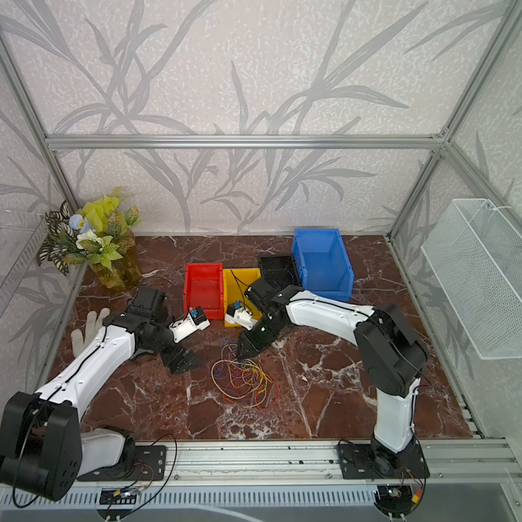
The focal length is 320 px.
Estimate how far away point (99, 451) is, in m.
0.564
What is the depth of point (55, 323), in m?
1.048
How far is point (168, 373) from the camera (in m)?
0.896
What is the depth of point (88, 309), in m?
1.023
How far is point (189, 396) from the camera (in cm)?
85.4
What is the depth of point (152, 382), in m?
0.878
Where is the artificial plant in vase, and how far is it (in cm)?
(97, 234), 91.5 cm
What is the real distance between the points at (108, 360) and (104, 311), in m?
0.526
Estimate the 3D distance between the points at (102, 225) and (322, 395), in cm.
78.2
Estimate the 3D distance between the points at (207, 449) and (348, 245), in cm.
83.6
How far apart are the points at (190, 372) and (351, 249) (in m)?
0.727
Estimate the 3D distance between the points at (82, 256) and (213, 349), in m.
0.463
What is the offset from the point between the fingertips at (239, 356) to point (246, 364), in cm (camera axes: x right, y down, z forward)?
1.8, 1.4, -2.0
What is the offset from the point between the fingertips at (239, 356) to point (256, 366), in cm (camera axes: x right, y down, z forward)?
4.6, 2.2, -1.2
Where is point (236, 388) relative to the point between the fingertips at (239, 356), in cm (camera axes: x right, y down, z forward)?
-0.8, 7.9, -1.8
